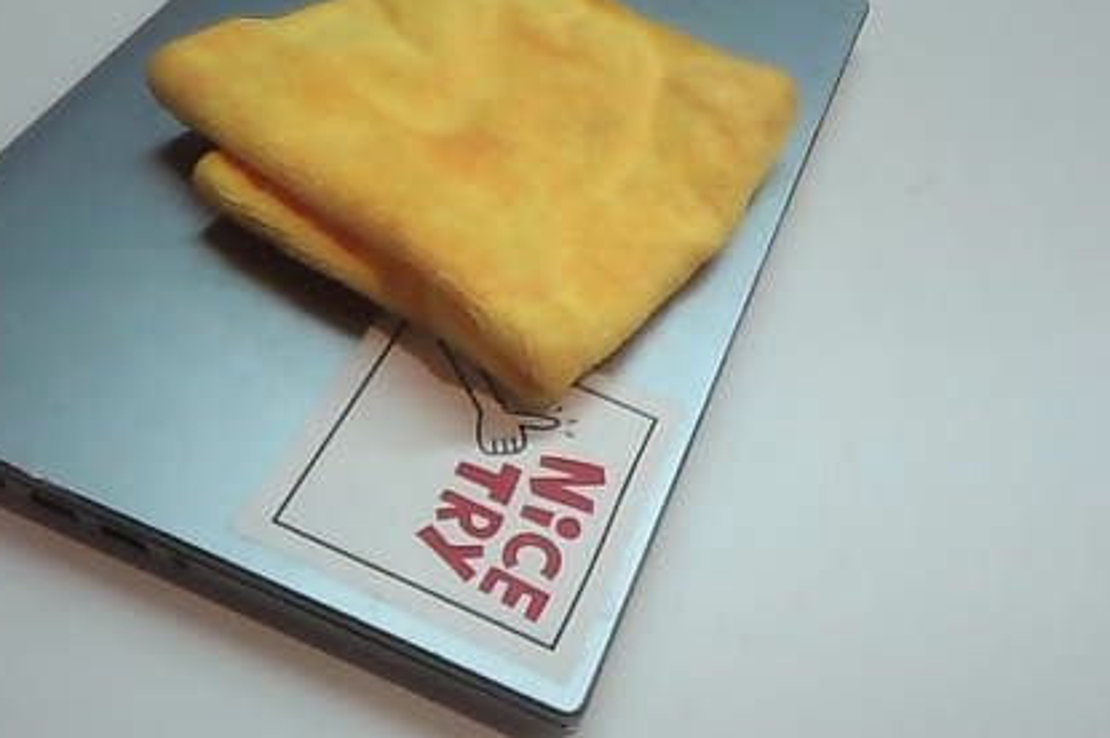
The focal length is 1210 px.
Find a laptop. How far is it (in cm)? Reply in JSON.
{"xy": [25, 295], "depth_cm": 34.2}
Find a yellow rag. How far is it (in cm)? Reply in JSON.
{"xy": [490, 148], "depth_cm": 36.5}
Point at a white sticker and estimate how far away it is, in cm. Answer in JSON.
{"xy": [477, 479], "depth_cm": 31.6}
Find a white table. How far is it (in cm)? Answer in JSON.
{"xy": [1012, 578], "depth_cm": 33.4}
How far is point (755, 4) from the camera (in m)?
0.473
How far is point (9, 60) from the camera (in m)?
0.440
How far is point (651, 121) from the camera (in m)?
0.384
